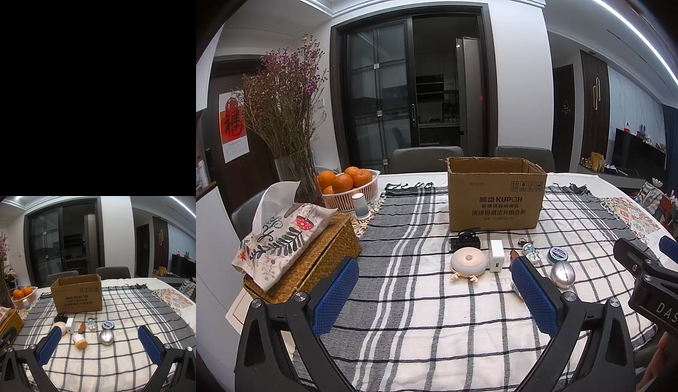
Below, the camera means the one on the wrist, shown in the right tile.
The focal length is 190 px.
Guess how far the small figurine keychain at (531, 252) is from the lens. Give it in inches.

~13.5 inches

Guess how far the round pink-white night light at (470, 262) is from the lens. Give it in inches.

~12.8 inches

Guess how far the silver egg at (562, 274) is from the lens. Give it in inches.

~10.6 inches

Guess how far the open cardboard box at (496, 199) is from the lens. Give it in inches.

~15.7 inches

